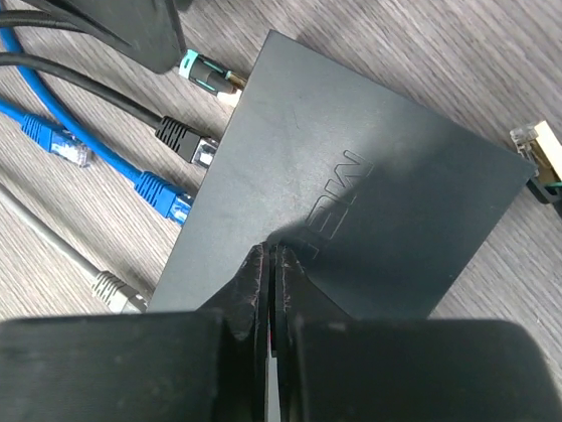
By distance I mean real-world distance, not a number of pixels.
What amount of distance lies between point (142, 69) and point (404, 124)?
12.6cm

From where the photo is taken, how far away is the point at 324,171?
141 millimetres

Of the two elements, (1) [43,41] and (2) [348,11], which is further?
(1) [43,41]

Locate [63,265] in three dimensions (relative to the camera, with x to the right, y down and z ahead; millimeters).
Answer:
(-124, 31, 223)

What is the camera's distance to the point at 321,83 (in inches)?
5.31

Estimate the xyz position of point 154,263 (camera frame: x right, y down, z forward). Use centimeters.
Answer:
(-6.5, 2.7, 20.2)

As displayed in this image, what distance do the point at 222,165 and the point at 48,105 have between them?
11.3 cm

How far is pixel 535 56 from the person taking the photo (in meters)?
0.135

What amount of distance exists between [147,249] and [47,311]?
0.088 m

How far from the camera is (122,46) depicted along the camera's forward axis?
12.1cm

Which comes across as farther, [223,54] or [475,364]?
[223,54]

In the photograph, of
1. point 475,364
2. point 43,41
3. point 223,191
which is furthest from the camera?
point 43,41

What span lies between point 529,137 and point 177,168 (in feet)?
0.474

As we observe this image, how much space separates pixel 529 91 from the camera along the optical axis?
5.39 inches

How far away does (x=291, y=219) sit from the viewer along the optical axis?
148 millimetres

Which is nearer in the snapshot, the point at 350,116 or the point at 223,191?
the point at 350,116

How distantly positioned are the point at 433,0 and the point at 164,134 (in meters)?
0.117

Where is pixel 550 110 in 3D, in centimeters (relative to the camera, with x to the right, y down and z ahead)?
(9.4, -3.5, 13.6)

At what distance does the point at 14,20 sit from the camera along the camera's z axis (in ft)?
0.612

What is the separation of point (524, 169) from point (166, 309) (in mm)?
147

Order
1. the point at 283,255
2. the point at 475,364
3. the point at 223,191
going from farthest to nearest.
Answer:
the point at 223,191, the point at 283,255, the point at 475,364

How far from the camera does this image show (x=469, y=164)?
12.4cm

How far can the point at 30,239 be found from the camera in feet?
0.748
